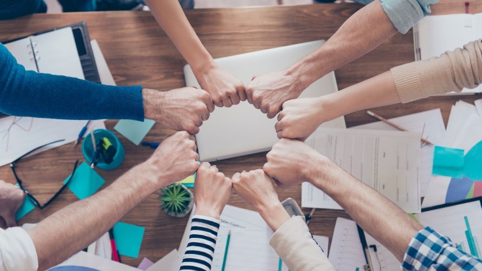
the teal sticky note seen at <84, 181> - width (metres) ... 0.07
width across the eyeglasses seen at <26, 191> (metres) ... 0.14
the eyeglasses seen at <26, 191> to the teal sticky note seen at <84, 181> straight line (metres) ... 0.14
